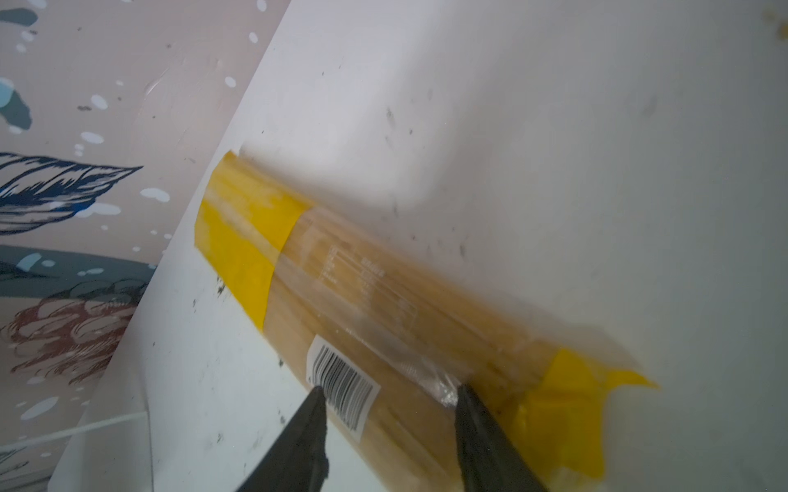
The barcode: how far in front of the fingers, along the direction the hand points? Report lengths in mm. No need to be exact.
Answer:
12 millimetres
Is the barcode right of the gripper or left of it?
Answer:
left
